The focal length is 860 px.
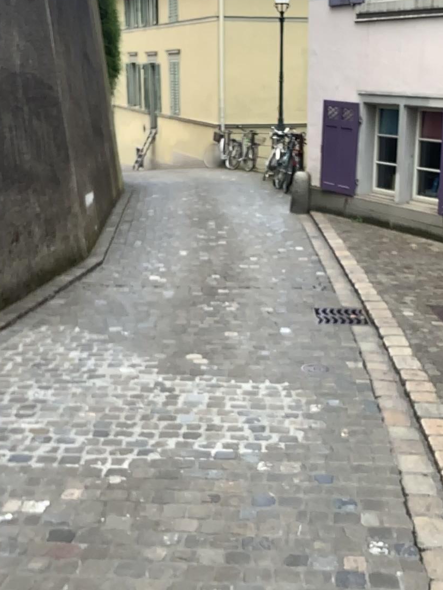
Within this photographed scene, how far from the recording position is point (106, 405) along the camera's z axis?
4.33 meters

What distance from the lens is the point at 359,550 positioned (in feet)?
9.78

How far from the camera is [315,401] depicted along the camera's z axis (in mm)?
4448

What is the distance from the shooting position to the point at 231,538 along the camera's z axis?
3046 mm

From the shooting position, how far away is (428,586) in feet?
9.04

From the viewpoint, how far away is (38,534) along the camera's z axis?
3033 mm

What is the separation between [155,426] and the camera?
4085 mm
